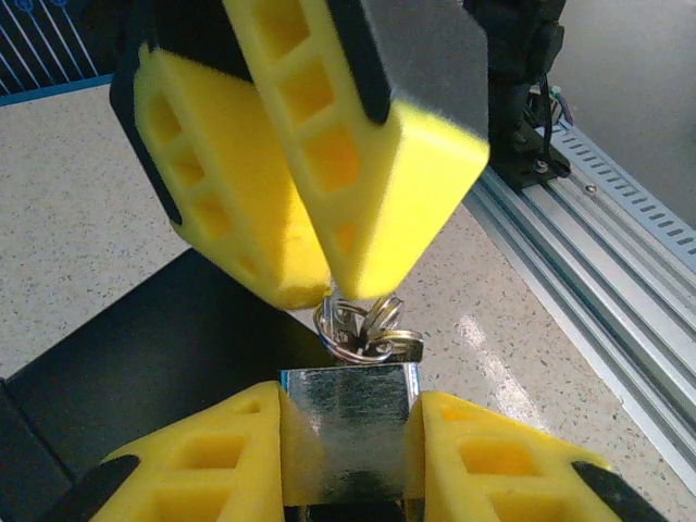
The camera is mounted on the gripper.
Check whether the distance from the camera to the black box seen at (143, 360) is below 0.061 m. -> no
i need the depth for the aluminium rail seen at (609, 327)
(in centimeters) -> 32.6 cm
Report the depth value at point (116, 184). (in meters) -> 0.432 m
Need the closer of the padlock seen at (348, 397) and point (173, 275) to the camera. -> the padlock seen at (348, 397)
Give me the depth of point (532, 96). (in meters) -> 0.465 m
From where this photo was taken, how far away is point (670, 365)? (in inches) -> 12.0 in
